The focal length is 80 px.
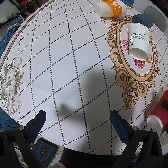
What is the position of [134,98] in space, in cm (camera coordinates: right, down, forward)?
(12.7, 3.4, 16.9)

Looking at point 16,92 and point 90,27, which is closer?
point 16,92

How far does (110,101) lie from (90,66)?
0.088 m

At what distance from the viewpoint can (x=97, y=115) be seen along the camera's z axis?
0.524 ft

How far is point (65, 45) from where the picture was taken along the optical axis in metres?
0.175

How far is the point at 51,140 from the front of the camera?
14.6 centimetres

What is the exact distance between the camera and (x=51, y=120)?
153mm

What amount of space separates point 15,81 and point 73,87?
0.164 meters

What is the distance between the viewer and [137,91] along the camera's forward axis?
17.1cm

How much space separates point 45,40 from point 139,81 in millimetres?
278

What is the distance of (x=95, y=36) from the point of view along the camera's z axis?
0.183 meters

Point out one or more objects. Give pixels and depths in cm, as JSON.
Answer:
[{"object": "white printed paper cup", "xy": [138, 42], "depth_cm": 13.3}, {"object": "patterned tablecloth", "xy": [63, 64], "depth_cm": 17.0}]

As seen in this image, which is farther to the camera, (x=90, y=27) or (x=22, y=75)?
(x=90, y=27)

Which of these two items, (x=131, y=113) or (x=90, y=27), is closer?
(x=131, y=113)

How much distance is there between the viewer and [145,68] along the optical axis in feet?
0.589

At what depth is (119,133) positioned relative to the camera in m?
0.076

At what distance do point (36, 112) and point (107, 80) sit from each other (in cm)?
17.8

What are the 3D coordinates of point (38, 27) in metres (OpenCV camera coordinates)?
(-0.145, -0.192, 0.181)
